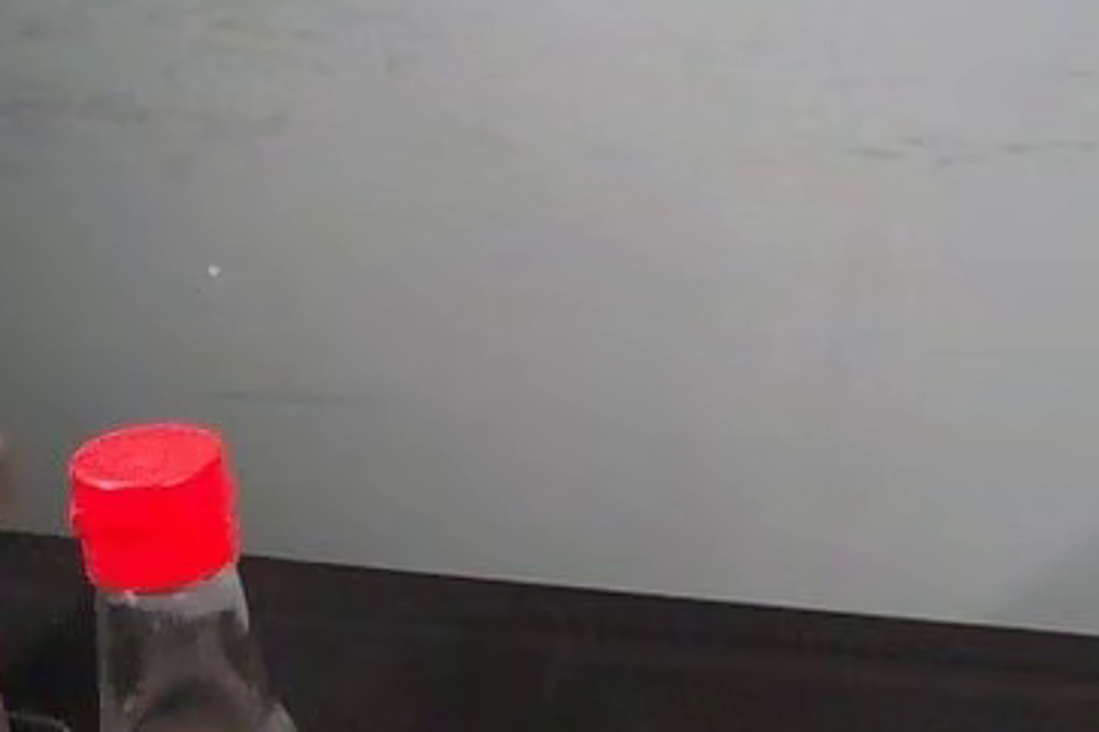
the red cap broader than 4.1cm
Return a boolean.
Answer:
false
